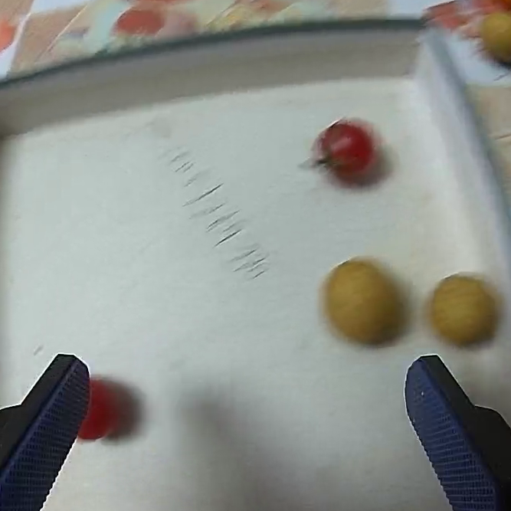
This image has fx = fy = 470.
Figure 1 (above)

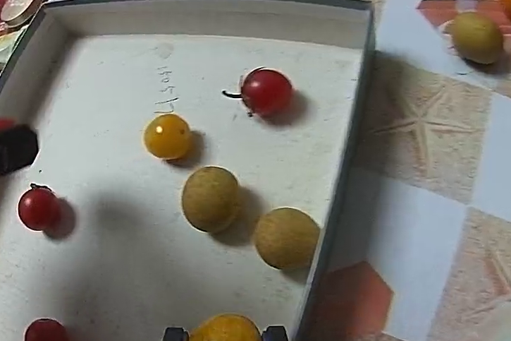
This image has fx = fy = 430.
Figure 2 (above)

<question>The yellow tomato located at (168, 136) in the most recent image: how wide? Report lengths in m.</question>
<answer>0.025 meters</answer>
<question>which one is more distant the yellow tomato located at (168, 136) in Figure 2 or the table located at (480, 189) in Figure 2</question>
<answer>the yellow tomato</answer>
